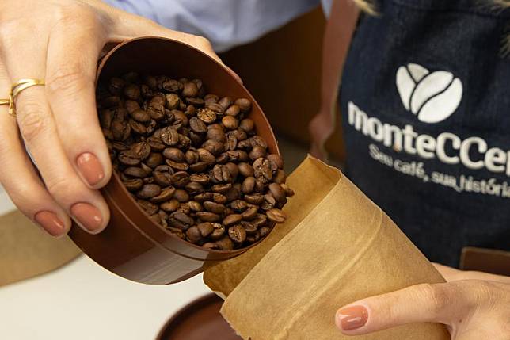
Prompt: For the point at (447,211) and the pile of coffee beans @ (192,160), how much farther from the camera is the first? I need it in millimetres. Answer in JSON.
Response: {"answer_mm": 194}

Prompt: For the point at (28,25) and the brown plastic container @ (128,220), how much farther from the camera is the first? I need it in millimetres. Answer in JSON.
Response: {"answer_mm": 65}

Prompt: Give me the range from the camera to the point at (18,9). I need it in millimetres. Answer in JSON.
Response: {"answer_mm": 480}

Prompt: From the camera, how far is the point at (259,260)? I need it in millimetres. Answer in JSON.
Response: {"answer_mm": 452}

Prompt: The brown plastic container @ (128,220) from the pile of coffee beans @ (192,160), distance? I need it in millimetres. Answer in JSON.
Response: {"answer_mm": 51}

